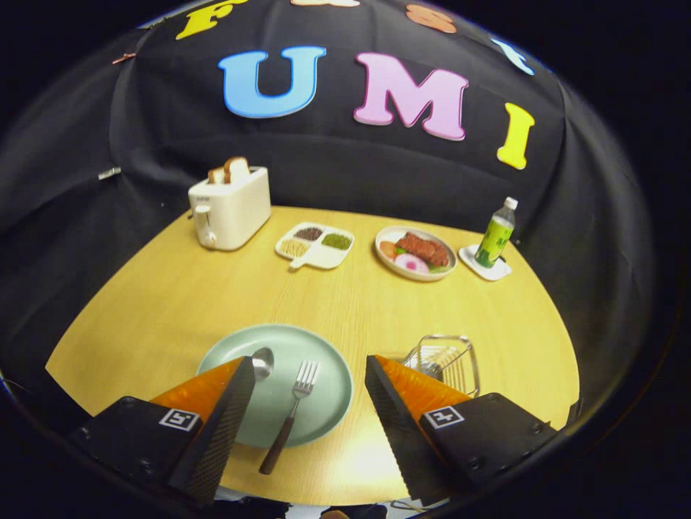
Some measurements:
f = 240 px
Locate the table and estimate the distance from the camera (inches). (Use 'unknown' if it's out of view.)

170,302, 13.3 in

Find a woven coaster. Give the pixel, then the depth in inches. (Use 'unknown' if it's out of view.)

unknown

Which is closer: the holder at 447,360, the point at 237,250? Use a full sentence. (Use 'unknown' if it's out of view.)

Depth-wise, of the holder at 447,360 and the point at 237,250, the nearer is the holder at 447,360.

Find a coaster and give the pixel. (Use 'unknown' if it's out of view.)

487,265

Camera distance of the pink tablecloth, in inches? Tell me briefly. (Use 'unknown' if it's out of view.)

unknown

Give a pixel on the spoon, and its distance along the optical axis in inches. (Use 'unknown' if it's out of view.)

262,362, 10.6 in

